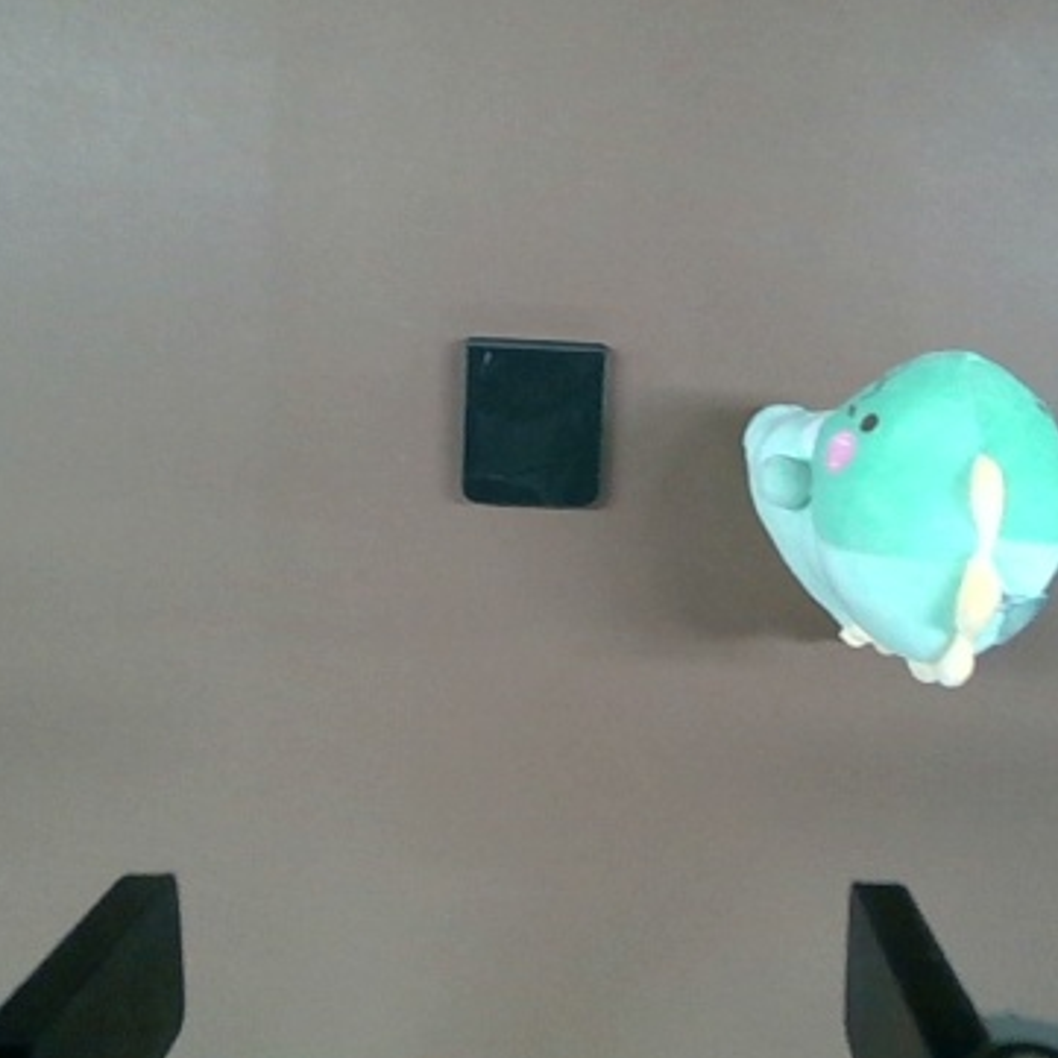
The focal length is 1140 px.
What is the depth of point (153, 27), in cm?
55.5
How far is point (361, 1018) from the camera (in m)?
0.644
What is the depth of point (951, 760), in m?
0.633
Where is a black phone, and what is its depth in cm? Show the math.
Pixel: (537, 391)
Edge pixels: (533, 504), (537, 340)
Size in pixels = √((537 - 533)² + (504 - 340)²) = 164 px
Real size ≈ 8.6 cm
Depth = focal length × real size / size in pixels = 1140 × 8.6 / 164 = 59.8 cm
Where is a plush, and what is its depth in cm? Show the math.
Pixel: (915, 505)
Edge pixels: (879, 383), (974, 667)
Size in pixels = √((974 - 879)² + (667 - 383)²) = 299 px
Real size ≈ 11.7 cm
Depth = focal length × real size / size in pixels = 1140 × 11.7 / 299 = 44.6 cm
